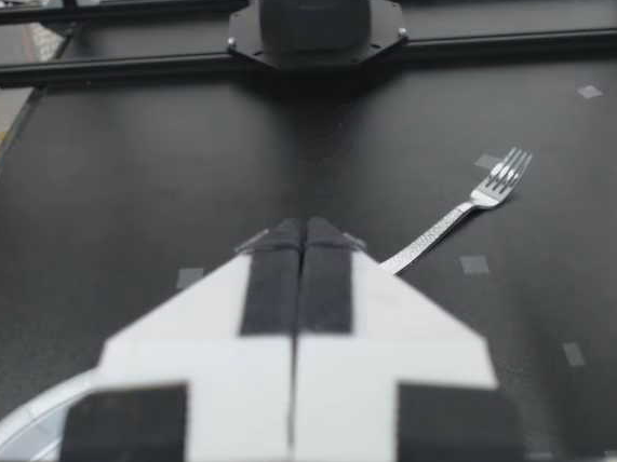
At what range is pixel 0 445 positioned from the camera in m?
0.393

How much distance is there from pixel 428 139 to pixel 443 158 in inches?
1.32

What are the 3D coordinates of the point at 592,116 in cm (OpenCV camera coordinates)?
(27.7, -11.2, 67.8)

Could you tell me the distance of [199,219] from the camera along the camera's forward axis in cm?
58.0

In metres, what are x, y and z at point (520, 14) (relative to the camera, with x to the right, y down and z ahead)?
(0.269, -0.276, 0.885)

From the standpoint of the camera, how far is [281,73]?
0.769 m

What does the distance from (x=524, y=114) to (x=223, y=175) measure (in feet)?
0.994

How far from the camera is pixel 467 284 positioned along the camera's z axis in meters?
0.502

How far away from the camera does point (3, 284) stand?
1.733 ft

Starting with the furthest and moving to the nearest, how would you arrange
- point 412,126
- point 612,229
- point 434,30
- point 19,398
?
point 434,30
point 412,126
point 612,229
point 19,398

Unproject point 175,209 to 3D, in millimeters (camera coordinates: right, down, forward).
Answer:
(-115, -18, 593)

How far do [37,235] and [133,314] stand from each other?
14.0cm

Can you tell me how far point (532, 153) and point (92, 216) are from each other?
1.300 ft

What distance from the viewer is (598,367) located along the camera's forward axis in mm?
437

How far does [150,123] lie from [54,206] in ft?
0.502

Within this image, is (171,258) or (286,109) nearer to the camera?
(171,258)

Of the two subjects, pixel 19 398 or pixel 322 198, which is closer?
pixel 19 398

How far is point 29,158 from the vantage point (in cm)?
67.4

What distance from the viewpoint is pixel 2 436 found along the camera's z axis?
1.301ft

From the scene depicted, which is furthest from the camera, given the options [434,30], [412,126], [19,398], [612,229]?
[434,30]

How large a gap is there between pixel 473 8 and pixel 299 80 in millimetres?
295

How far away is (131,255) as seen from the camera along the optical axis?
548mm

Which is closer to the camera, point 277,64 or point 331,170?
point 331,170
